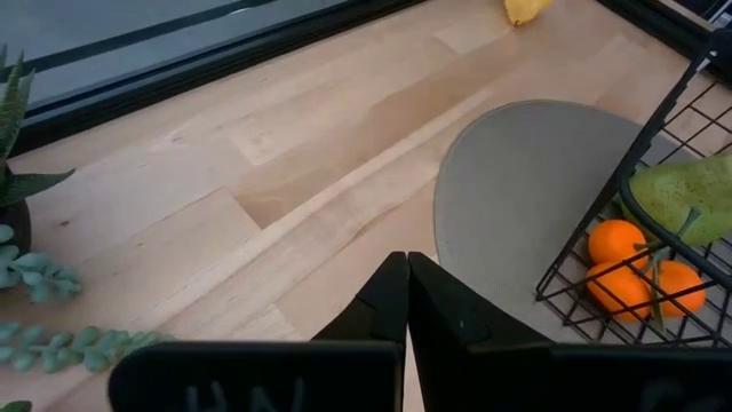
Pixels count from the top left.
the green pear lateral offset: 0.227 m to the right.
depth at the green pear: 0.284 m.
